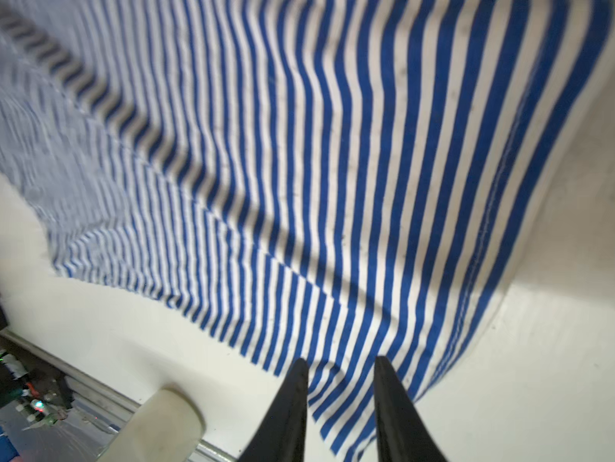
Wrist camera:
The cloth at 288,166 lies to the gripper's left.
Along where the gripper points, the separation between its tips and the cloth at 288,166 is 6.3 centimetres.
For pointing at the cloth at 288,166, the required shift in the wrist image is up.
